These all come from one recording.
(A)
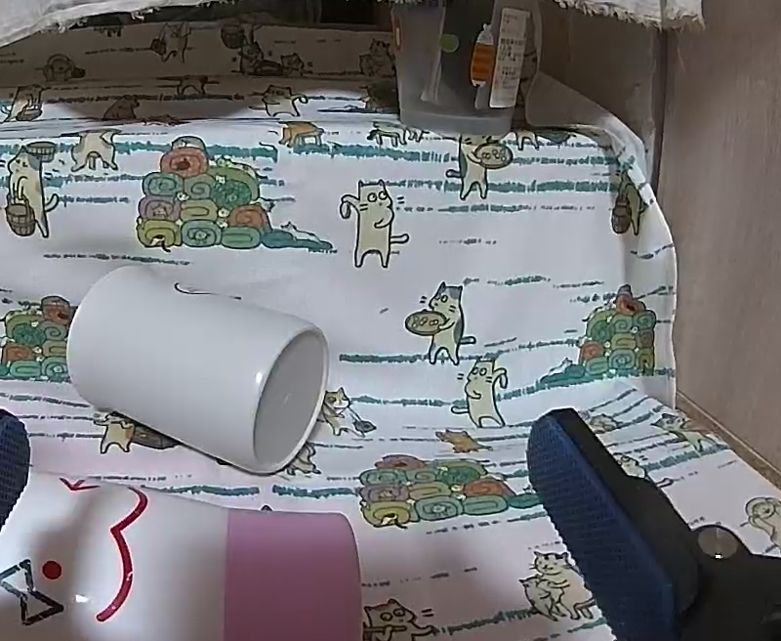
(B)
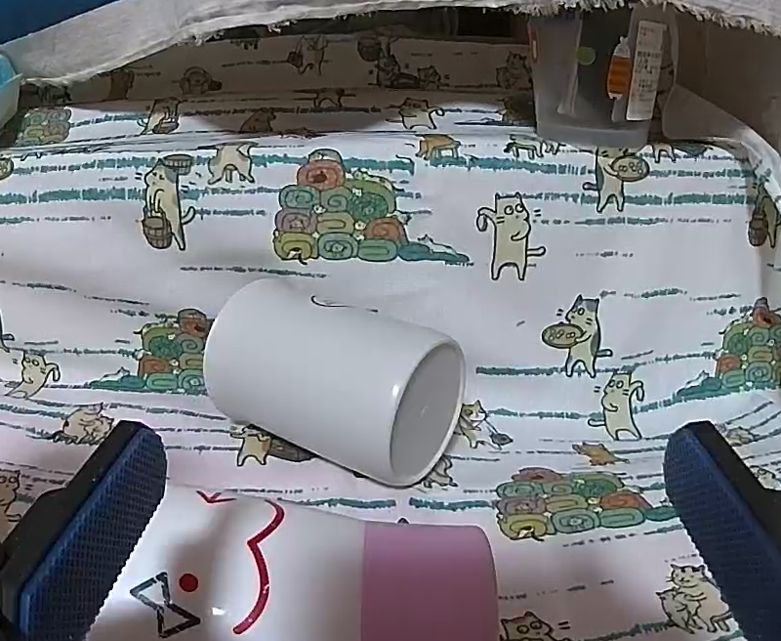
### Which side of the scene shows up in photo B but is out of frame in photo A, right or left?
left

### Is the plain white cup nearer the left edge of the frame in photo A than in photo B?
yes

